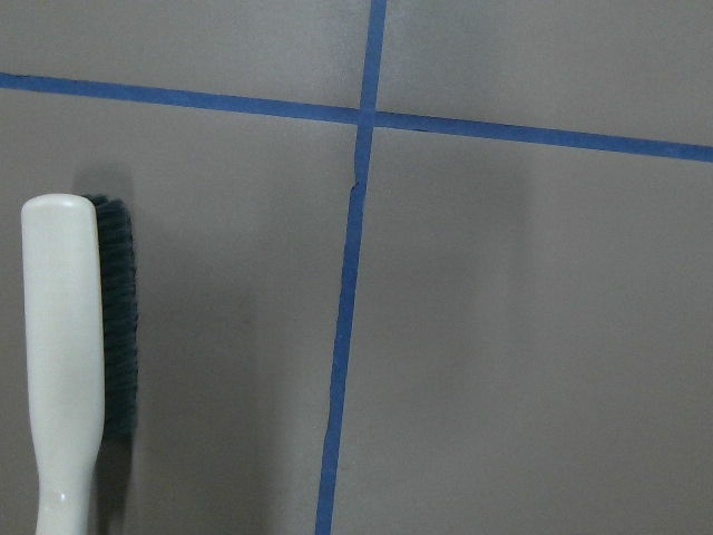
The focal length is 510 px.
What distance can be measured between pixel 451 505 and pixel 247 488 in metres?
0.13

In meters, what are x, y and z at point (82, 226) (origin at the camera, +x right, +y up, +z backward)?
(-0.156, 0.022, -0.292)

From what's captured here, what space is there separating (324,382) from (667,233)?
24.2 centimetres

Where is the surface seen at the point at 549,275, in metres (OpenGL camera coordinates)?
(0.124, -0.006, -0.332)

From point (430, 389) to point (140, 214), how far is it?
216 mm

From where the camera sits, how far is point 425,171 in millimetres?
332

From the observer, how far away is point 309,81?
0.33 meters

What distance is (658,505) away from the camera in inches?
13.06

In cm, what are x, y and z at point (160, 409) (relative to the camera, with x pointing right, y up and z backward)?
(-12.5, -9.1, -32.8)

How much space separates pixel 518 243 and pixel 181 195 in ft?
0.72

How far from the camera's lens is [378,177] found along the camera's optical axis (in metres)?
0.33

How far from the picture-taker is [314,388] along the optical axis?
32.9cm

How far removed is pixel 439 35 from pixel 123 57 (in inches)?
8.03

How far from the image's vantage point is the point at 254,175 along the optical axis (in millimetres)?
330

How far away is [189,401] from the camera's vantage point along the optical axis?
1.076ft

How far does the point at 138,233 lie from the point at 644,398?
342 mm

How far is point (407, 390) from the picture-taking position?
330 millimetres

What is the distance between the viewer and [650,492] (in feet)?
1.09
